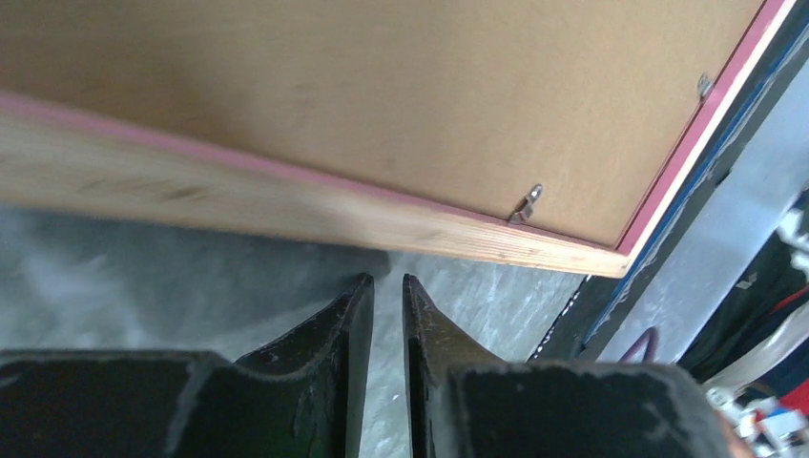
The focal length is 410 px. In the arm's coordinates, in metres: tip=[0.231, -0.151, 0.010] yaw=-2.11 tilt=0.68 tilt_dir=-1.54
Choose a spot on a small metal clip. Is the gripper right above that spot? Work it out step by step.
Small metal clip: at (524, 212)
Where the gripper would land: (377, 271)
Gap right in the image ≈ 0.073 m
Gap up in the image ≈ 0.005 m
Image right, in the arm's axes = (cos(yaw), sin(yaw)) = (cos(-2.11), sin(-2.11)) = (-0.513, -0.858)
Image up, in the arm's axes = (-sin(yaw), cos(yaw)) = (0.858, -0.513)
Move = gap right × image right + gap up × image up = 0.073 × (-0.513, -0.858) + 0.005 × (0.858, -0.513) = (-0.033, -0.065) m
Target = tip + move = (0.231, -0.151) + (-0.033, -0.065) = (0.198, -0.216) m
Distance to move = √((-0.033)² + (-0.065)²) = 0.073 m
Lined up (within 0.02 m)? 0.073 ≥ 0.02, so no
